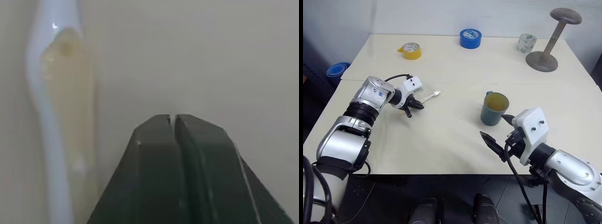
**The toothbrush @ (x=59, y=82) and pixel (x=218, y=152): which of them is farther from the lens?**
The toothbrush @ (x=59, y=82).

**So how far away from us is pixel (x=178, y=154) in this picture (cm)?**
7.3 centimetres.

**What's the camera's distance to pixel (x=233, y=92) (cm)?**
10.2 centimetres.

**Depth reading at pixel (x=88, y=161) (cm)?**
9.4 centimetres.

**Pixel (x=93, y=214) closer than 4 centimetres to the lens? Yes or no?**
No.

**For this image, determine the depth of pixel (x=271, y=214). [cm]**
6.5 centimetres.

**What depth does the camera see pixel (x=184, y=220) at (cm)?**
6.1 centimetres.

